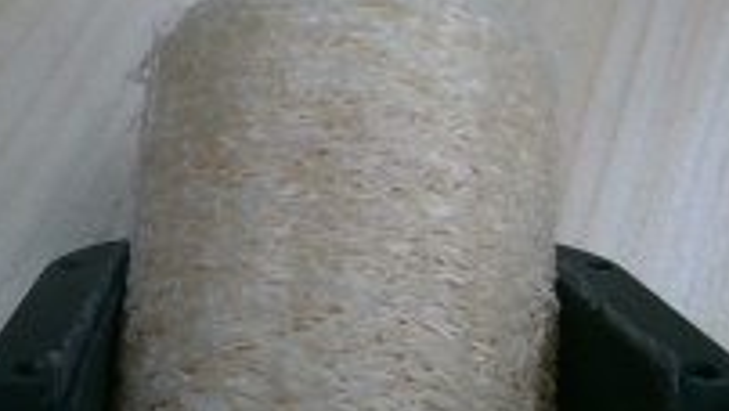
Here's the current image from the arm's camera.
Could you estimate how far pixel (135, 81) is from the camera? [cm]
about 12.5 centimetres
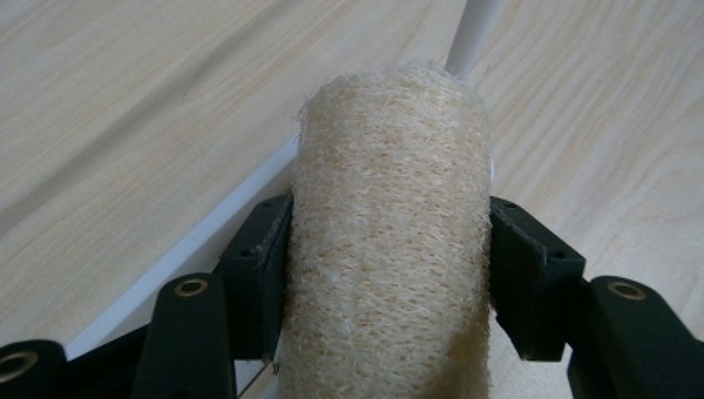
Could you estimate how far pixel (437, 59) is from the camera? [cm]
about 15.7 centimetres
